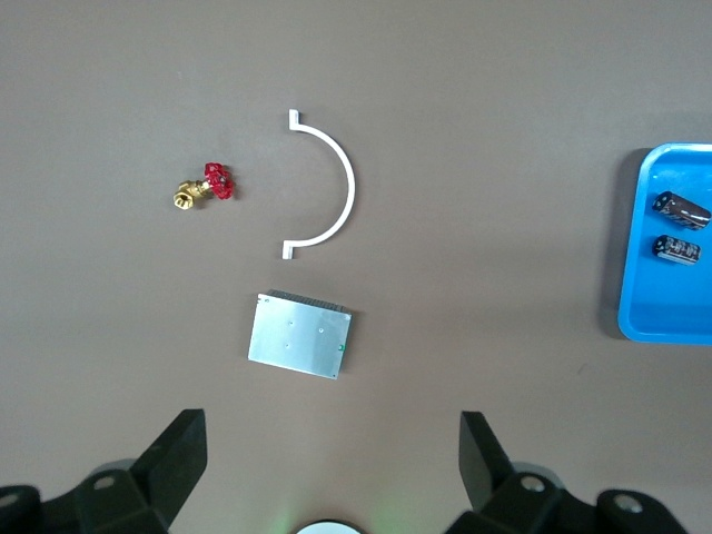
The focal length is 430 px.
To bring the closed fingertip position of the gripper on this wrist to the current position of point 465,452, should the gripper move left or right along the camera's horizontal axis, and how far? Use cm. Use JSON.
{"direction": "right", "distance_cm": 4.6}

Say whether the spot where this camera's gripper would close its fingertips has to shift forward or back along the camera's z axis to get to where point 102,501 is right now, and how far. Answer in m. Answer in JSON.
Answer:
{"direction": "back", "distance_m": 0.066}

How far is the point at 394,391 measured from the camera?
64.4cm

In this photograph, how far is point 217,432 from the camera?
0.669 metres

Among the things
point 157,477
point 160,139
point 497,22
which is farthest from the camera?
point 160,139

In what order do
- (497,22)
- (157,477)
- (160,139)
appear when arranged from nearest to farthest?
(157,477), (497,22), (160,139)

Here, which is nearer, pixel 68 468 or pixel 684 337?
pixel 684 337

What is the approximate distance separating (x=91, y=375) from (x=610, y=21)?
88.0cm

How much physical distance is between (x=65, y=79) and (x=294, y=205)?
35.4cm

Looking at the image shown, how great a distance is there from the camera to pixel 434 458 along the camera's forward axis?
0.661 m

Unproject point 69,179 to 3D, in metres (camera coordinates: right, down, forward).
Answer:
(-0.412, -0.131, 0.607)

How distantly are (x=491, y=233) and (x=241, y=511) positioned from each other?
1.919ft

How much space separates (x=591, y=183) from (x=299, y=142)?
1.303ft

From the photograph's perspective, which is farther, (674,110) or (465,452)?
(674,110)

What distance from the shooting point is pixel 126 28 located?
1.859 ft

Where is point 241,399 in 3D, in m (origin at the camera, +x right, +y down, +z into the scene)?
(-0.180, 0.196, 0.657)

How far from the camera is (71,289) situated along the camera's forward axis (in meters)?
0.637

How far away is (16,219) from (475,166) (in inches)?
25.97

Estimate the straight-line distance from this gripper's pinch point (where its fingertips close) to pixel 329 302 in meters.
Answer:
0.461

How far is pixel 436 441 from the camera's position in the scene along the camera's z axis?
65.6cm

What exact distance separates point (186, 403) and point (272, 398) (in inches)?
5.31

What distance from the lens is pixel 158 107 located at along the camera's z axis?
0.583 meters

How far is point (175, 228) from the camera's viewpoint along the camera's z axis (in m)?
0.614

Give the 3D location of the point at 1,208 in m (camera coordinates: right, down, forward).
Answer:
(-0.517, -0.091, 0.618)

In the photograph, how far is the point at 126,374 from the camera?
658 millimetres

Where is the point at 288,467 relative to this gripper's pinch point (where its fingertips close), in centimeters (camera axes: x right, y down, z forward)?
(-10.1, 24.6, 51.0)

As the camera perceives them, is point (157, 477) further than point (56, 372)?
No
